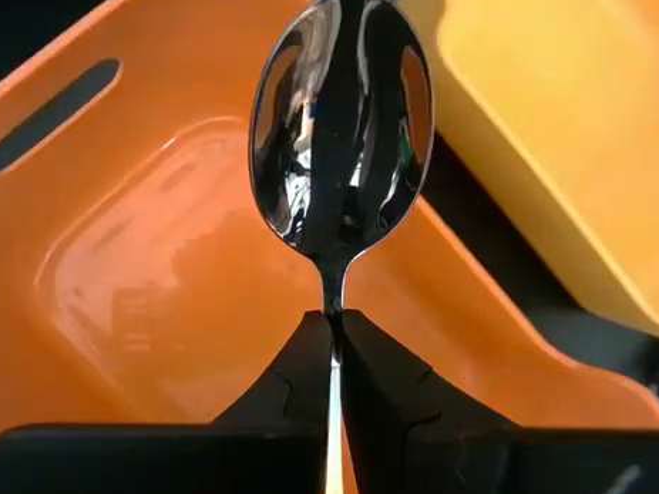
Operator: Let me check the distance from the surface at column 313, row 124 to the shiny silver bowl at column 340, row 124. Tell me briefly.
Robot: About 6 mm, straight-line.
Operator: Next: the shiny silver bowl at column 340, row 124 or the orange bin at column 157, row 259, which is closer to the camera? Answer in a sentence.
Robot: The shiny silver bowl sits closer.
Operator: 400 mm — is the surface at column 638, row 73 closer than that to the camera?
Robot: yep
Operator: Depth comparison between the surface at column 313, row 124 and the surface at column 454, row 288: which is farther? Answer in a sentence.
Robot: The more distant is the surface at column 454, row 288.
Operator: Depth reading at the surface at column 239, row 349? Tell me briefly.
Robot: 184 mm.
